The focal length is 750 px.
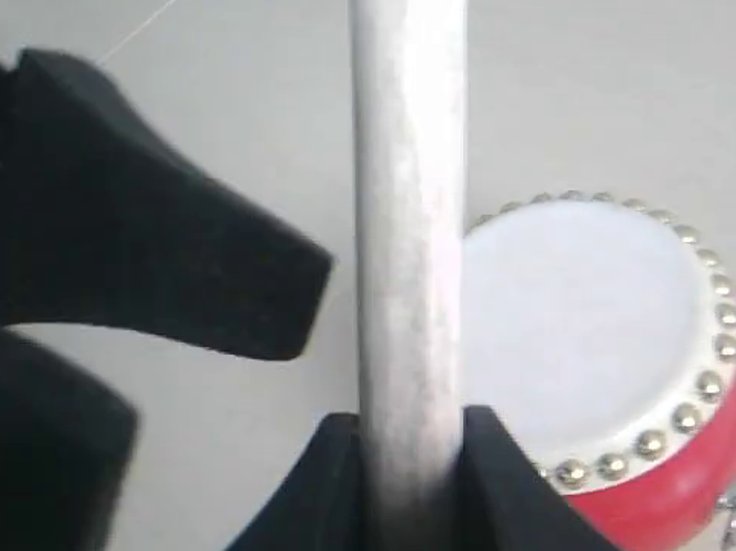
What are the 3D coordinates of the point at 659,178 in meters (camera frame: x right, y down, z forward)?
(0.163, -0.054, 0.416)

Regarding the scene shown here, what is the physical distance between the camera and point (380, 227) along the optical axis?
0.290 feet

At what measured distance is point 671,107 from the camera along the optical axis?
44.4 centimetres

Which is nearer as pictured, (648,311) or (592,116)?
(648,311)

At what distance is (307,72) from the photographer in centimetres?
60.9

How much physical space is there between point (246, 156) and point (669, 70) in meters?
0.303

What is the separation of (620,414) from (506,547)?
16.9 centimetres

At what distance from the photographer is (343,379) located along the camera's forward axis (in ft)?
1.361

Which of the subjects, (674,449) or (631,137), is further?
(631,137)

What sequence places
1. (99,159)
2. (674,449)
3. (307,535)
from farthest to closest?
(674,449) > (99,159) > (307,535)

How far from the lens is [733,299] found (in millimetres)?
252

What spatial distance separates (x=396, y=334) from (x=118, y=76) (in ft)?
2.285

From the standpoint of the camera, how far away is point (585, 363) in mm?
248

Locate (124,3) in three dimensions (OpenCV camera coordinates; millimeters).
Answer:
(-257, -287, 802)

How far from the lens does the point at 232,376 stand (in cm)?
44.6

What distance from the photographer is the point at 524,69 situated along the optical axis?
0.511 meters

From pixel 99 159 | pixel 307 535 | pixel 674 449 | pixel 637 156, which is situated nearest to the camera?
pixel 307 535

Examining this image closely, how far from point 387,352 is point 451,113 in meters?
0.030

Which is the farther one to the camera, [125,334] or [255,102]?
[255,102]

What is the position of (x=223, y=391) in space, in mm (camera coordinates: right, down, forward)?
(-84, 68, 442)

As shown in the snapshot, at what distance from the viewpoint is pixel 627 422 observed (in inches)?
9.16

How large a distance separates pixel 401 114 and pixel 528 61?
462 millimetres

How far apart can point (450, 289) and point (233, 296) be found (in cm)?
10.0
